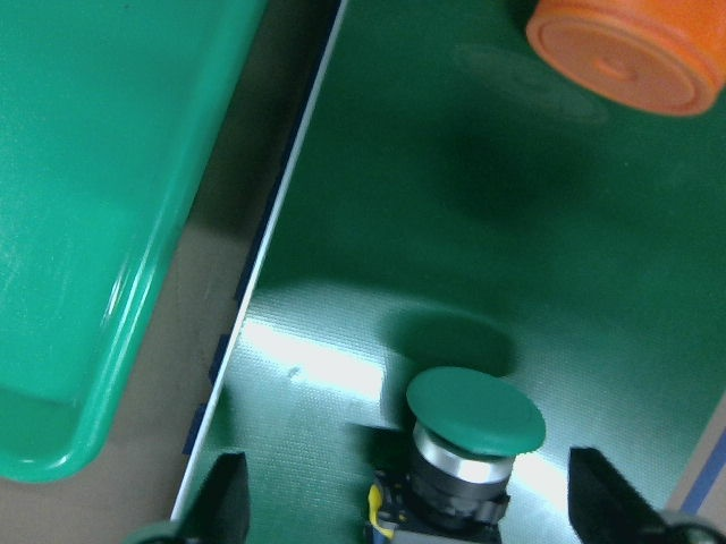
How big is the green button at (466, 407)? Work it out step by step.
True size ~ 3.8 cm
Opposite edges: (413, 380), (540, 444)
Apparent size = sqrt((540 - 413)**2 + (444 - 380)**2) = 142 px
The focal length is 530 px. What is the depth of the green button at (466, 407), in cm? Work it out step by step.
Distance from the camera = focal length * true size / apparent size = 530 * 3.8 / 142 = 14.2 cm
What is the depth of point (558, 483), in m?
0.172
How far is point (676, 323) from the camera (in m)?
0.162
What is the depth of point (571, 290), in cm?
15.8
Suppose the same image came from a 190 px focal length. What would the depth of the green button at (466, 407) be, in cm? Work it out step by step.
Distance from the camera = focal length * true size / apparent size = 190 * 3.8 / 142 = 5.1 cm
